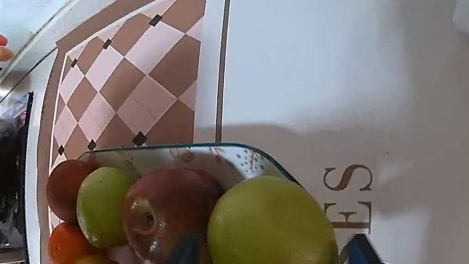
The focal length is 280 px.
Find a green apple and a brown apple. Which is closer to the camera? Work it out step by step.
Green apple: at (273, 247), depth ~ 10.1 cm
Brown apple: at (168, 204), depth ~ 13.2 cm
Compare the depths: 10.1 < 13.2
Closer to the camera: green apple
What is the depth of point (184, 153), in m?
0.173
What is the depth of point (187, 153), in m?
0.172
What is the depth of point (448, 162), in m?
0.138
